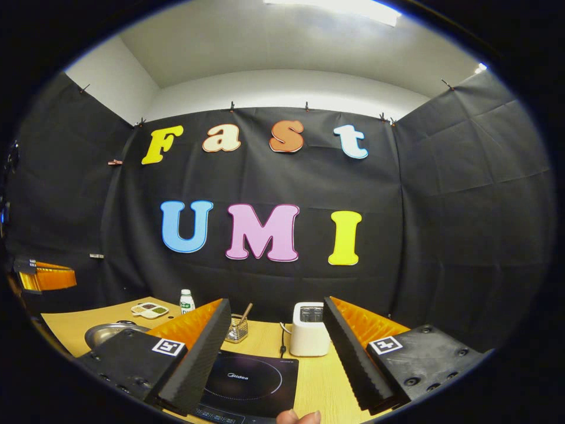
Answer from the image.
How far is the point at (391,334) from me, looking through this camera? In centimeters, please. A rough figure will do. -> 7 centimeters.
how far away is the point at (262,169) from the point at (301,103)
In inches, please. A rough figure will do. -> 31 inches.
